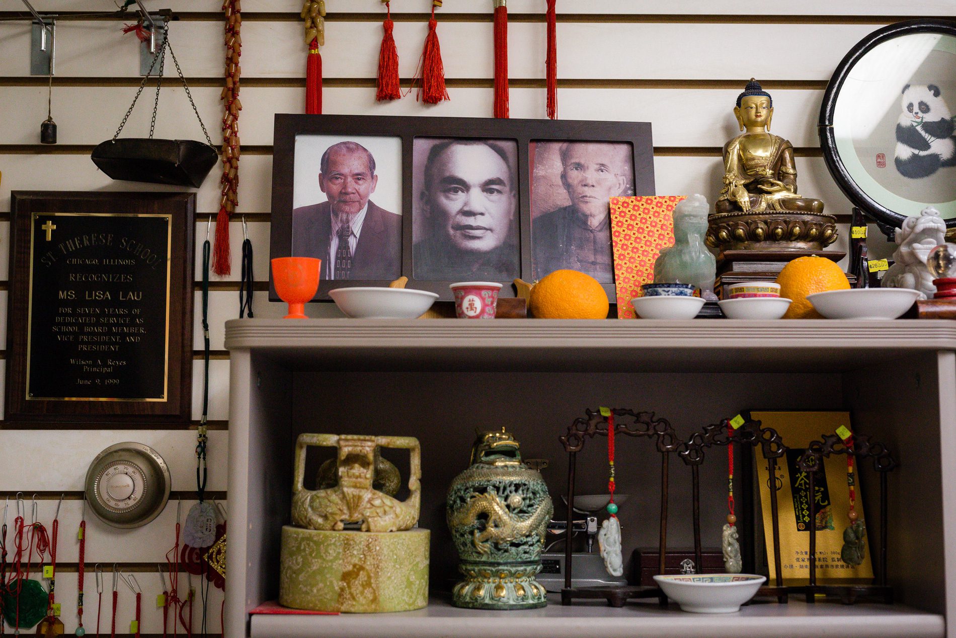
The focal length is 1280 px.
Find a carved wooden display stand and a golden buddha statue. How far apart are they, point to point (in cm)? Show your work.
Carved wooden display stand: pixel (574, 447), depth ≈ 132.0 cm
Golden buddha statue: pixel (765, 189), depth ≈ 145.6 cm
Gap in the image plane ≈ 36.2 cm
Depth gap = 145.6 - 132.0 = 13.6 cm
Total distance = sqrt(gap in the image plane^2 + depth gap^2) = sqrt(36.2^2 + 13.6^2) = 38.7 cm
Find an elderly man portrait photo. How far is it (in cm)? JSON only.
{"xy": [466, 210], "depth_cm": 148.8}
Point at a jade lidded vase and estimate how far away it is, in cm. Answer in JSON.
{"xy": [499, 526], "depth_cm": 129.1}
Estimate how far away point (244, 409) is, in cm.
124.9
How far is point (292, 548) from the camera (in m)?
1.267
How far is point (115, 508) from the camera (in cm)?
146.3
